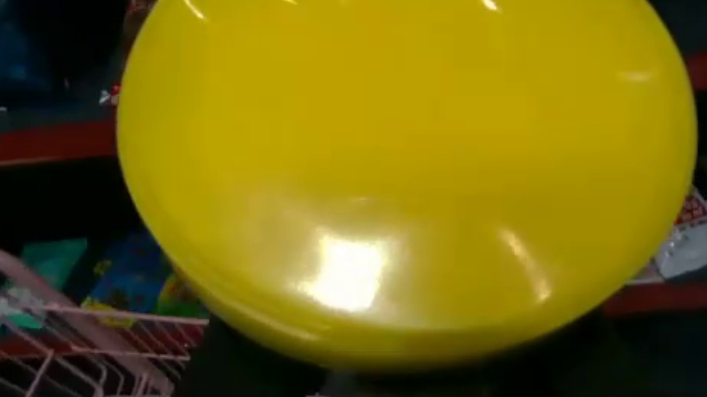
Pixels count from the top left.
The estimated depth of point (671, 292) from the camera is 80.7 centimetres.
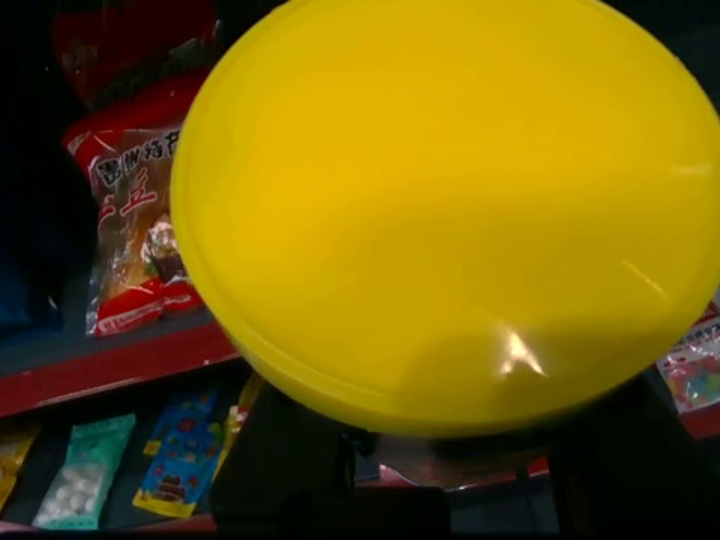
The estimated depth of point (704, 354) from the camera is 66.4 centimetres.
